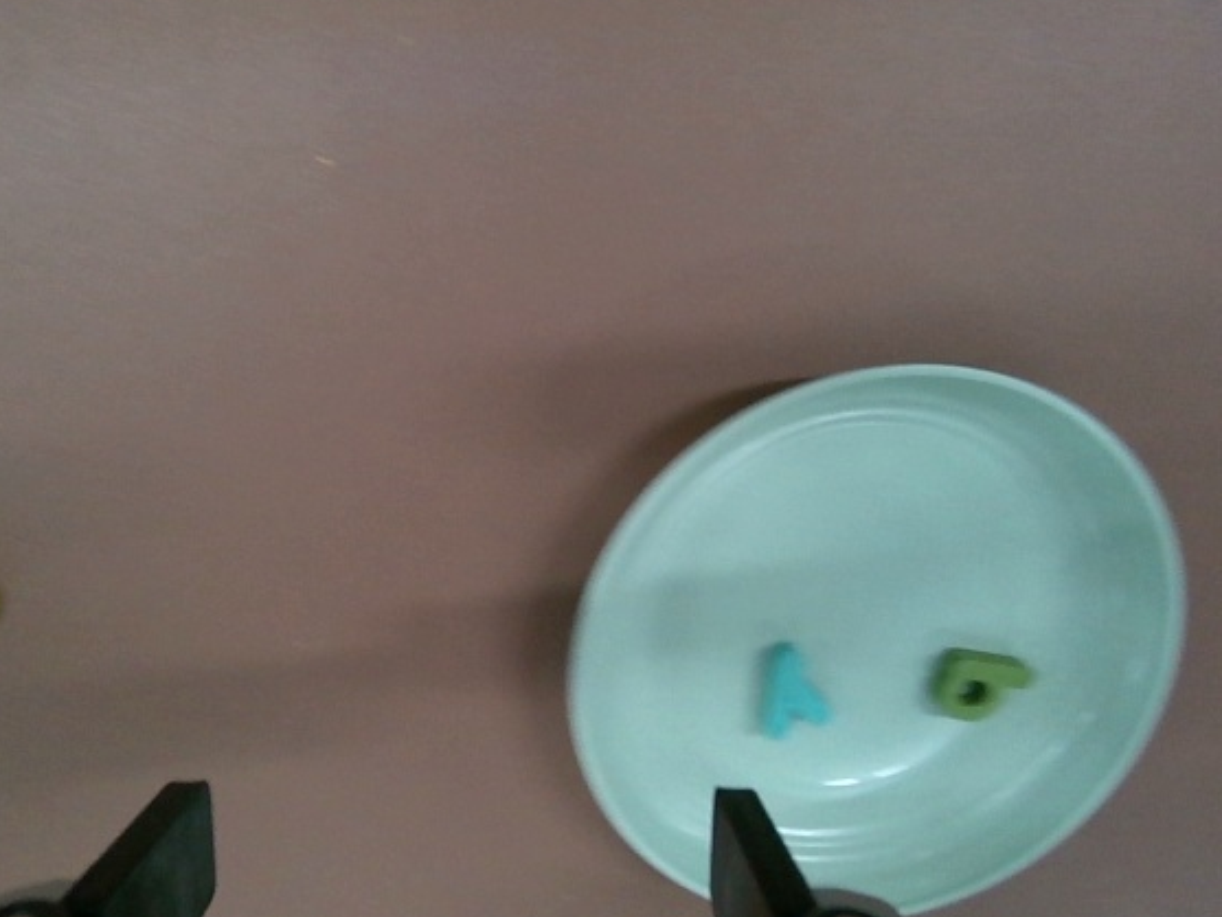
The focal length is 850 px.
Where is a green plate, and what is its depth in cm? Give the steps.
Position in the image: (1091, 496)
Edges: (580, 609), (1179, 662)
Apparent size = √((1179 − 580)² + (662 − 609)²) = 601 px
Real size ≈ 19.9 cm
Distance from the camera = focal length × real size ÷ apparent size = 850 × 19.9 ÷ 601 = 28.1 cm
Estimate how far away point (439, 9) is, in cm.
23.4
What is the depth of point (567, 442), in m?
0.270
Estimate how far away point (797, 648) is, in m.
0.290
